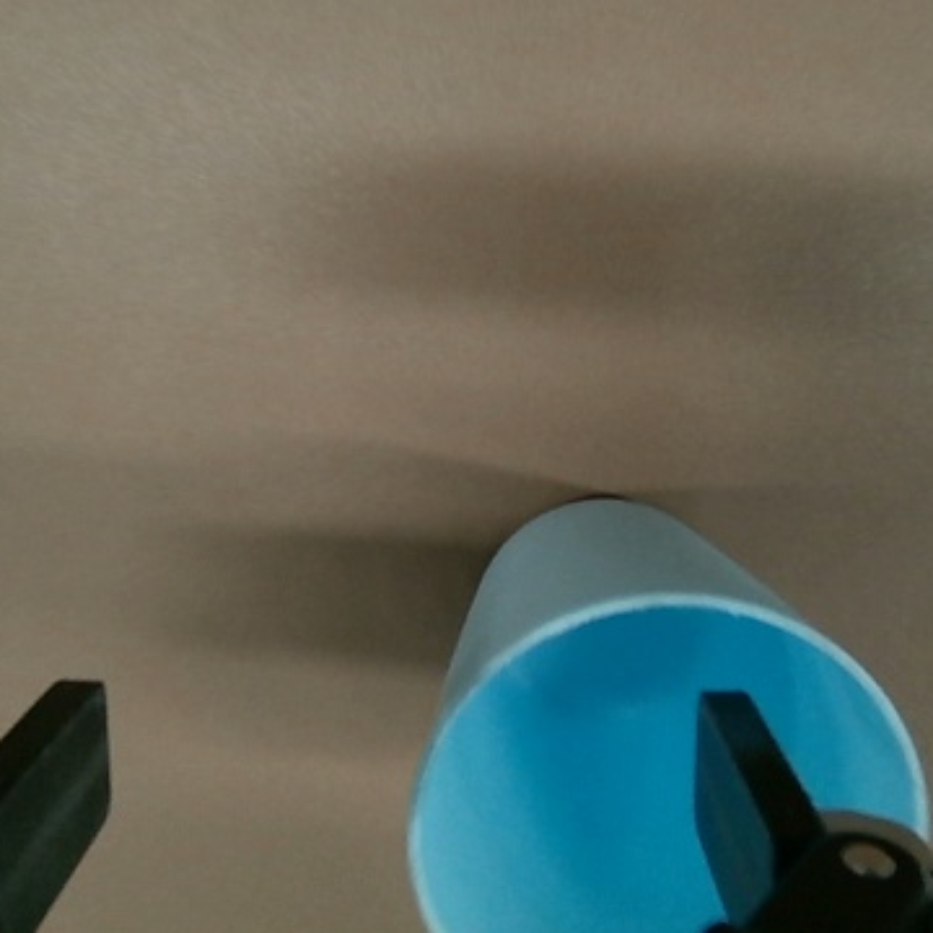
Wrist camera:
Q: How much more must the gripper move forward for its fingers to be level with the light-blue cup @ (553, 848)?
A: 2.3 centimeters.
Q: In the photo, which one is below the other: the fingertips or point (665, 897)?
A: Point (665, 897).
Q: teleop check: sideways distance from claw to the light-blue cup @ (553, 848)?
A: Right 2.7 centimeters.
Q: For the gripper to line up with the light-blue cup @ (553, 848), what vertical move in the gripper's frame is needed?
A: Down 3.4 centimeters.
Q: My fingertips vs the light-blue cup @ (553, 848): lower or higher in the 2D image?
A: Higher.
